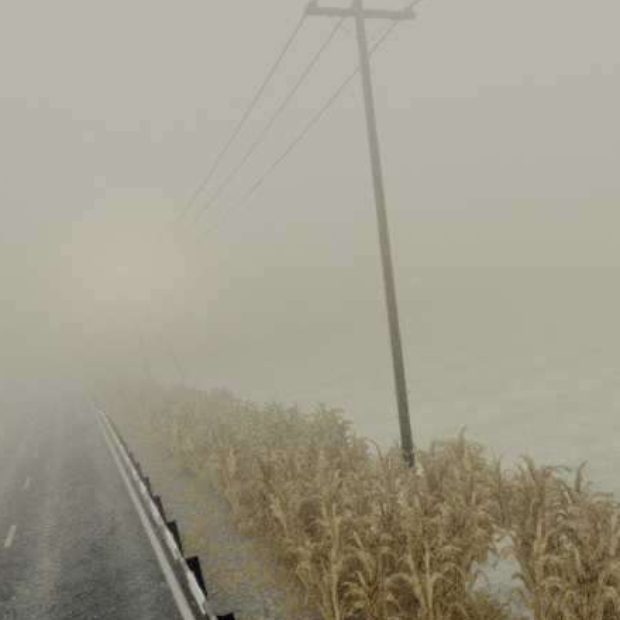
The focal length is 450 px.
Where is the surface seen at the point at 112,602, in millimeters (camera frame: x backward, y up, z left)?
(-7975, -5794, 3910)

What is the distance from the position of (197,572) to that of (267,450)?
13.2 feet

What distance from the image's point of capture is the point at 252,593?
8.02 m

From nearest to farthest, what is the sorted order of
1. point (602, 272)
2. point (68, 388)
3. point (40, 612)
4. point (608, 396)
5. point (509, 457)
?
1. point (40, 612)
2. point (509, 457)
3. point (608, 396)
4. point (68, 388)
5. point (602, 272)

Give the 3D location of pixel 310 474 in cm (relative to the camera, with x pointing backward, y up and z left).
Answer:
(-1165, -442, 2)

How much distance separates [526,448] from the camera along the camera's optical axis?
46.3 feet

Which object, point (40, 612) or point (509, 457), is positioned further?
point (509, 457)

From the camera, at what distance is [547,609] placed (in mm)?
6400

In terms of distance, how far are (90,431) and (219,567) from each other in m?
20.6

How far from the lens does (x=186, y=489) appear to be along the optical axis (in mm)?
13762

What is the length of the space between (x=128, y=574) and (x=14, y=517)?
7231 millimetres

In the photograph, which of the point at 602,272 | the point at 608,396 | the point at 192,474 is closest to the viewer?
the point at 192,474

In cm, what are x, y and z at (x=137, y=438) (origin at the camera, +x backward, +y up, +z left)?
(-2269, -698, 928)

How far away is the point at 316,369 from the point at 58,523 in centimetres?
2913

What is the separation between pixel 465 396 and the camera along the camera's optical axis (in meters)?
21.8

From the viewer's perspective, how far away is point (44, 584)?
8.92m

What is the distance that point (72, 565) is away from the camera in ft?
31.5

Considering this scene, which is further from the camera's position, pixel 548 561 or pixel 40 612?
pixel 40 612

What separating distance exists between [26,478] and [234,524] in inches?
496

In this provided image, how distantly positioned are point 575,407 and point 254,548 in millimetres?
13548

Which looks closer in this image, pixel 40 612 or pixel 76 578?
pixel 40 612
